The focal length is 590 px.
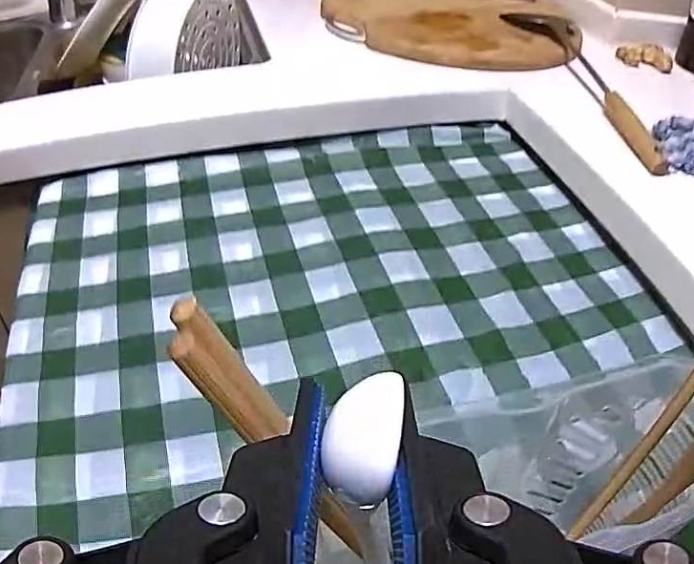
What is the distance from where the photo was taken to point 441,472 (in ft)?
0.293

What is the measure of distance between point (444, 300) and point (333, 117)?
226mm

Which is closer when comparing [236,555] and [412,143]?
[236,555]

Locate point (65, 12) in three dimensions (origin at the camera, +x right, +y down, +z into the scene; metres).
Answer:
(-0.431, -0.402, 0.749)

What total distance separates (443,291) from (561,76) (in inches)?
13.55

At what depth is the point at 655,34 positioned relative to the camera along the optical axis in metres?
0.675

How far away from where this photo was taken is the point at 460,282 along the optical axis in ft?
1.413

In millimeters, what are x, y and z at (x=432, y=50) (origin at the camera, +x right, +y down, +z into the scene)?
(93, -251, 597)

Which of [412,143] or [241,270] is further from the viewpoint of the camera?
[412,143]

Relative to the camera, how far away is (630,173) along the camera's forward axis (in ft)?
1.505

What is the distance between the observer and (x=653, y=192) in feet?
1.443

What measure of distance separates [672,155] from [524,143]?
163mm

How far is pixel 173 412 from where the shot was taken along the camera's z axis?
340mm

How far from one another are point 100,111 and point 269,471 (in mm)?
515

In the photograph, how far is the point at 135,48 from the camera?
1.904ft

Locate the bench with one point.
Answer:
(337, 240)

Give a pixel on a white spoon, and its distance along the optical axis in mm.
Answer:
(363, 440), 92 mm

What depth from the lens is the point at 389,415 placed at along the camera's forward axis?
0.309ft

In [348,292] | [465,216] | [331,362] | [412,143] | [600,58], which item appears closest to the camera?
[331,362]
